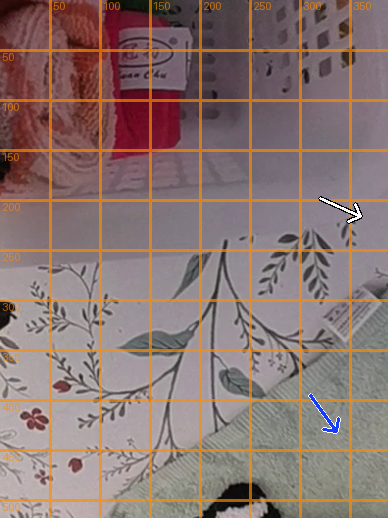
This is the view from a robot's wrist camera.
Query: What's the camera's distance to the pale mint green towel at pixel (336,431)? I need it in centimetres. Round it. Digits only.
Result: 24
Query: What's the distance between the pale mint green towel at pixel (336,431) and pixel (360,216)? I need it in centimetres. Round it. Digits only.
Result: 14
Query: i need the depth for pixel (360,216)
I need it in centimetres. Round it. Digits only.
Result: 22
